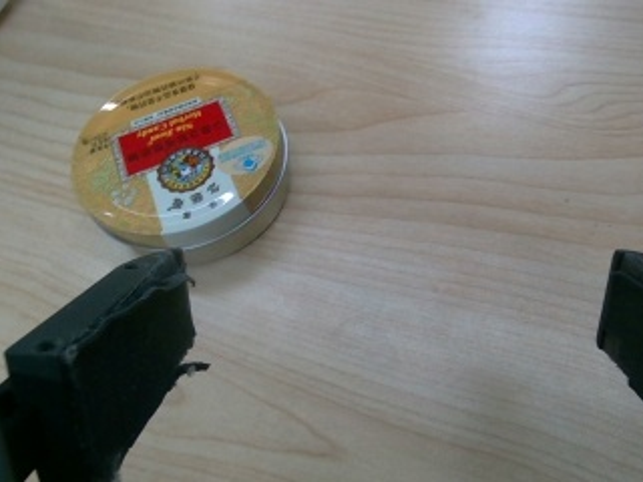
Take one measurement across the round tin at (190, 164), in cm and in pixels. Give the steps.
Real size ≈ 6.9 cm
Edges: (73, 164), (286, 164)
Size in pixels = 286 - 73 = 213 px
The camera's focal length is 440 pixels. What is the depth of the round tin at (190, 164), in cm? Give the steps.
Depth = focal length * real size / size in pixels = 440 * 6.9 / 213 = 14.3 cm
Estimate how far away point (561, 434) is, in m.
0.121
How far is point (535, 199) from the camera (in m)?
0.156
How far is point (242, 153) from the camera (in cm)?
14.1
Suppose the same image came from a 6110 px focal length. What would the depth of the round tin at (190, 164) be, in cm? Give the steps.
Depth = focal length * real size / size in pixels = 6110 * 6.9 / 213 = 197.9 cm
